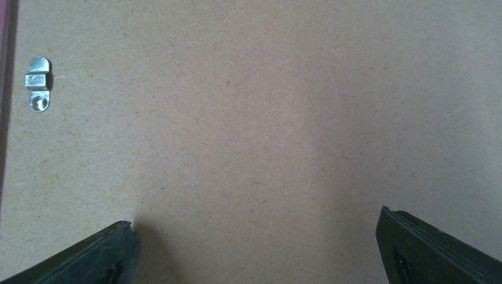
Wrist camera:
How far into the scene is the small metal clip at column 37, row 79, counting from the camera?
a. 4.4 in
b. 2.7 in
a.
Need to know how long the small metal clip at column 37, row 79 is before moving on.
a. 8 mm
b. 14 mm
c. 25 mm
c.
